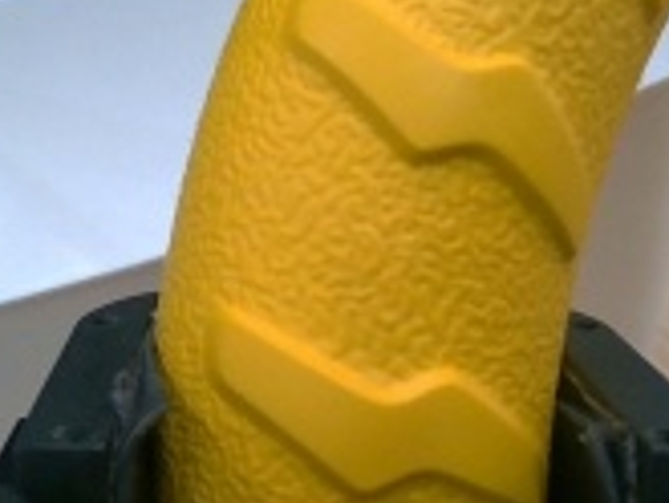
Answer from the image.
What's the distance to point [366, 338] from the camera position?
75 mm
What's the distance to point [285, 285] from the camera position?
76 mm
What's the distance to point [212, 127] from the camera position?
83 mm
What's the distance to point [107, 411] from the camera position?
78 mm
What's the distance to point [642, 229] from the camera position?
273 mm
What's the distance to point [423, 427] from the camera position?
75 mm
